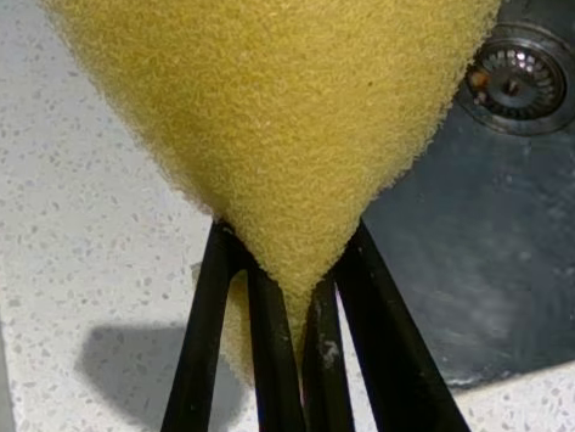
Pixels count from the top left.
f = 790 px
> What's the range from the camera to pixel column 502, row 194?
25.1 inches
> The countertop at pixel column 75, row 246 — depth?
14.1 inches
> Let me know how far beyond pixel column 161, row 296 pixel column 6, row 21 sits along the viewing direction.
2.7 inches
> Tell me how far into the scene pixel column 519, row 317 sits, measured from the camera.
23.0 inches
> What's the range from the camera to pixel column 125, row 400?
12.8 inches
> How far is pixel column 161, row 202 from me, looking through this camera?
14.5 inches
